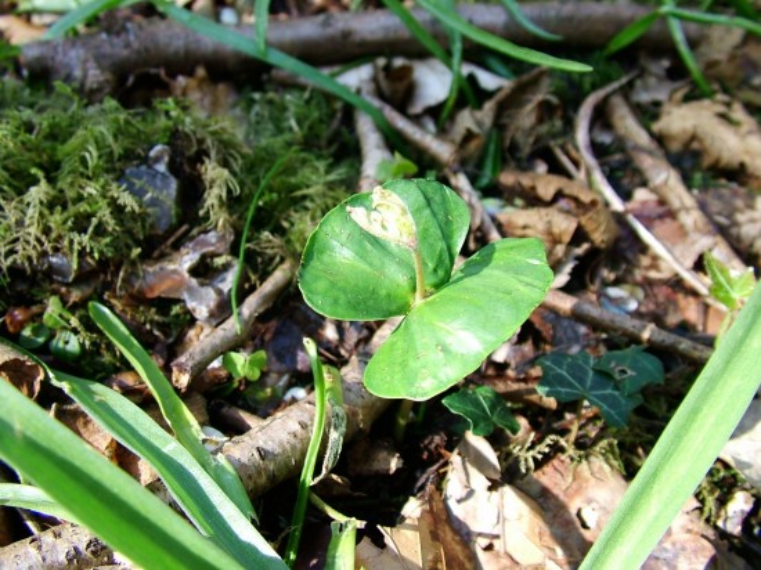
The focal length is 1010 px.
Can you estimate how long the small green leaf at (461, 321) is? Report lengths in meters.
0.042 meters.
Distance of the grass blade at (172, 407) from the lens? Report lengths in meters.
0.219 meters.
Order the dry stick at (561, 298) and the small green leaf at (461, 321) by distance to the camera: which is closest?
The small green leaf.
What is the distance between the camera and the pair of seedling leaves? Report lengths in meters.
0.202 meters.
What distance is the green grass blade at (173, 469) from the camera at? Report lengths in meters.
0.196 meters.
